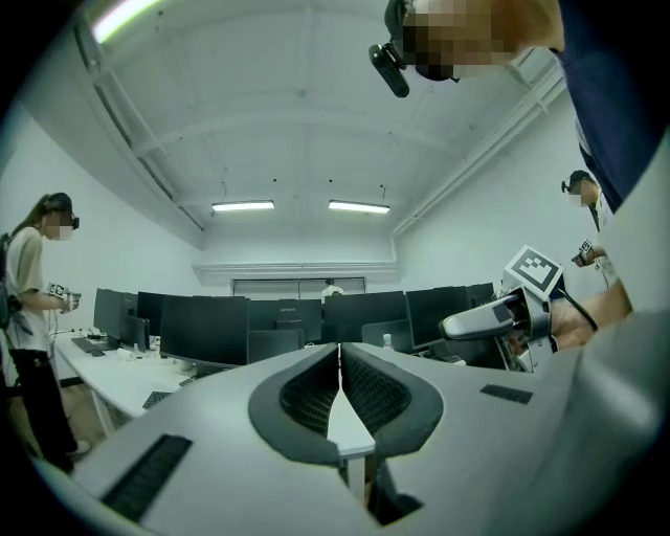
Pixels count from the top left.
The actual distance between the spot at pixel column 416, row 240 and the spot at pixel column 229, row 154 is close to 13.1 feet.
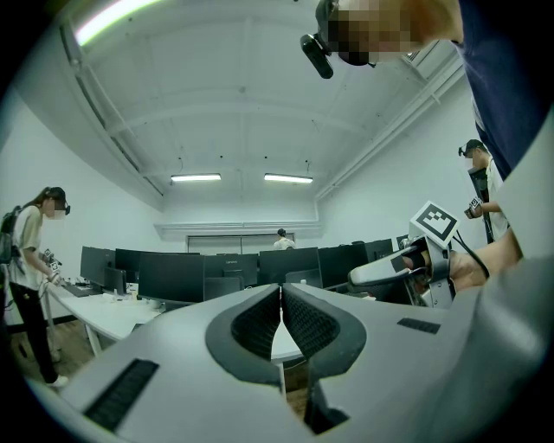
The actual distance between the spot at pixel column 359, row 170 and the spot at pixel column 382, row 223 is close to 4.4 feet.
